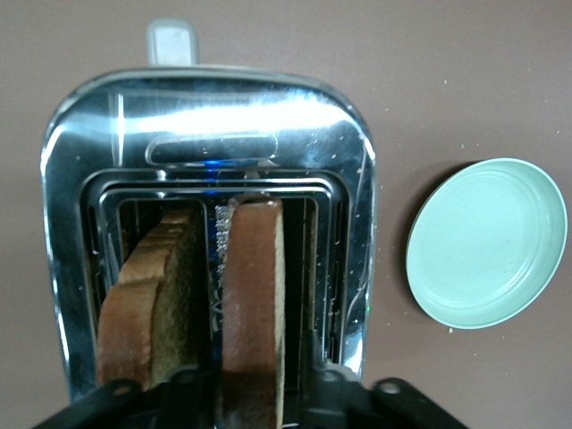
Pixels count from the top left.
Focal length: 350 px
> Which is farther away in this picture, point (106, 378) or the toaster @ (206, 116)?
the toaster @ (206, 116)
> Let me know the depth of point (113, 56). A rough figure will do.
about 0.29 m
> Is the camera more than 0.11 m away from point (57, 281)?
yes
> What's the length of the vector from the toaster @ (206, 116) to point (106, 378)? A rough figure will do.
about 0.11 m
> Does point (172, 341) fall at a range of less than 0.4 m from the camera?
yes
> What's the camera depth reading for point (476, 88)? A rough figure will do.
about 0.36 m
